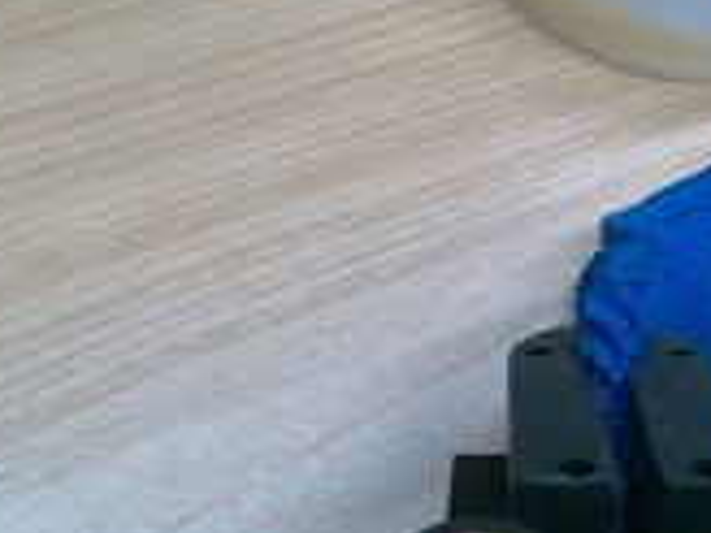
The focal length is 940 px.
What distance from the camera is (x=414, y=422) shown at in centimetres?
11.4

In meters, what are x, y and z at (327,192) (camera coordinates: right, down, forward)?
(-0.003, -0.010, 0.135)

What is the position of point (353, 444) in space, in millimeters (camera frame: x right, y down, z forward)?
(0, 21, 113)

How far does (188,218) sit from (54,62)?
0.114ft

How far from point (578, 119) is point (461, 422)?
0.184 feet

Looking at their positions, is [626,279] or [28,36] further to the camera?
[28,36]

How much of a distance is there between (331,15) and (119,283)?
0.058 metres

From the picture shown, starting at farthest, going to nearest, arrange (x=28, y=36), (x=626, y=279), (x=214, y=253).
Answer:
(x=28, y=36) > (x=214, y=253) > (x=626, y=279)

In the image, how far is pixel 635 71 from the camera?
151mm

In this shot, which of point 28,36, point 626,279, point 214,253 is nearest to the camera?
point 626,279

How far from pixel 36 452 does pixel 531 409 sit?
5.9 cm

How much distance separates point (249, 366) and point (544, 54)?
0.072 metres

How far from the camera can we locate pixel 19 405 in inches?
4.54

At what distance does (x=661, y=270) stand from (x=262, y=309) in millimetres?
50

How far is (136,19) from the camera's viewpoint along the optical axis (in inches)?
6.03

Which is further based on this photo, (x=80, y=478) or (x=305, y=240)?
(x=305, y=240)

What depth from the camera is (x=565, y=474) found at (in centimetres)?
7.5

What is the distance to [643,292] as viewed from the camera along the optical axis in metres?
0.107

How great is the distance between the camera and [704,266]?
0.112 meters

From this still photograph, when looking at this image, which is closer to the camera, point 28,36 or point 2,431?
point 2,431

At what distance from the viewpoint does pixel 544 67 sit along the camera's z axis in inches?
5.94

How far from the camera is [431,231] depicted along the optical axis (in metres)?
0.131

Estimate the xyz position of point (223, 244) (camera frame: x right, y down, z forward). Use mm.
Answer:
(-17, -3, 129)
